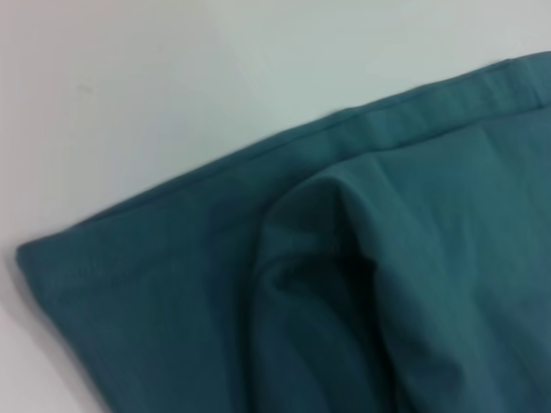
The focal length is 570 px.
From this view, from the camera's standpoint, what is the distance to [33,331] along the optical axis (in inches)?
6.67

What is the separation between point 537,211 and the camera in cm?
32.8

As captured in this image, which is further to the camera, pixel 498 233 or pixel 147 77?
pixel 498 233

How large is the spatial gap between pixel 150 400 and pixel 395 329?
88mm

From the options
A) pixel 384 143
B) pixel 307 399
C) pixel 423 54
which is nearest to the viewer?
pixel 307 399

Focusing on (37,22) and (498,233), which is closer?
(37,22)

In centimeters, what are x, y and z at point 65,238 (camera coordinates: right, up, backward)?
(-6.8, -1.0, -18.4)

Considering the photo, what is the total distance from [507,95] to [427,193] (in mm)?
148

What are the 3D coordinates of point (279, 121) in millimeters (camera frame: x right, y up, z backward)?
(2, 39, -262)

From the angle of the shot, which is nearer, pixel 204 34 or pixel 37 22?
pixel 37 22

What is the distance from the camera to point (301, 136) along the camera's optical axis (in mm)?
263

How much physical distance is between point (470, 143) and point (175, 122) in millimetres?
174

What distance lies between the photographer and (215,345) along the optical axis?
0.193m

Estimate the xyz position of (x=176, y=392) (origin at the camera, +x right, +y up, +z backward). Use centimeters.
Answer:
(-3.2, -5.9, -18.1)

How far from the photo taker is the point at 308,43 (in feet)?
0.982

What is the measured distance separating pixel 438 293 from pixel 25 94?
0.171 m

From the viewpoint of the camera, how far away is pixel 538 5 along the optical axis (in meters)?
0.490

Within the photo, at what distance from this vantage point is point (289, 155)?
25.3 centimetres

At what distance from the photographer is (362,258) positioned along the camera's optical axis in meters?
0.215

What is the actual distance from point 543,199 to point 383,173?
138 mm

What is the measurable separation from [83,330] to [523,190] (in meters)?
0.257

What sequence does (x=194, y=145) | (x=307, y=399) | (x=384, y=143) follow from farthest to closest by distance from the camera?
(x=384, y=143) > (x=194, y=145) > (x=307, y=399)

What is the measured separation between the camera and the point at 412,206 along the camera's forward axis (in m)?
0.257
